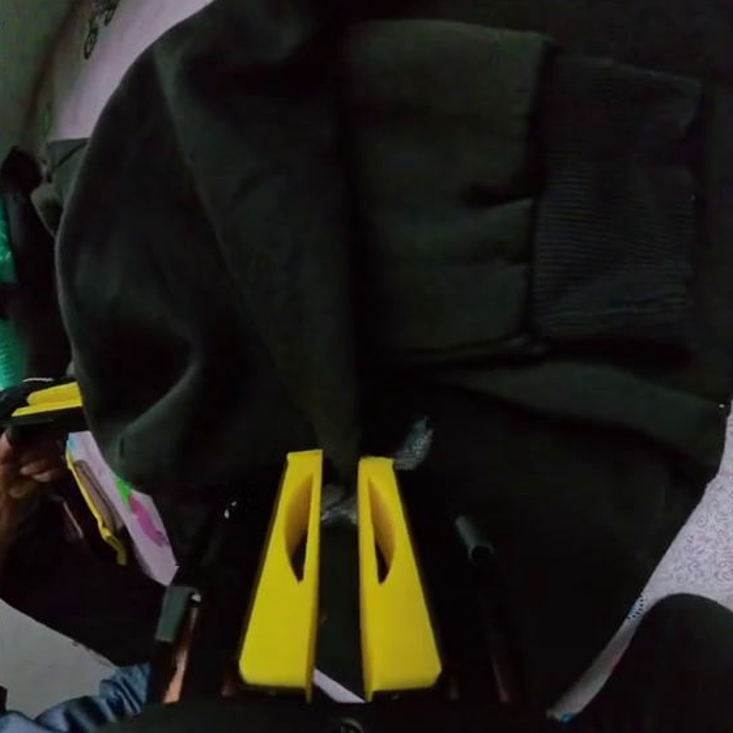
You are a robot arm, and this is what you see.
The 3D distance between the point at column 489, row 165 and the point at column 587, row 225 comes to 4 cm.
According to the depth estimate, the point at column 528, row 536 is 16 cm from the camera.
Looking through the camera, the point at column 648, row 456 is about 12 cm away.
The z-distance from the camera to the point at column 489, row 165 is 12 cm.
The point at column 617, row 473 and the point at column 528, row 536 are 6 cm apart.
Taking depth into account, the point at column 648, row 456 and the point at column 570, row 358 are 5 cm apart.
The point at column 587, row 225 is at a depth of 11 cm.
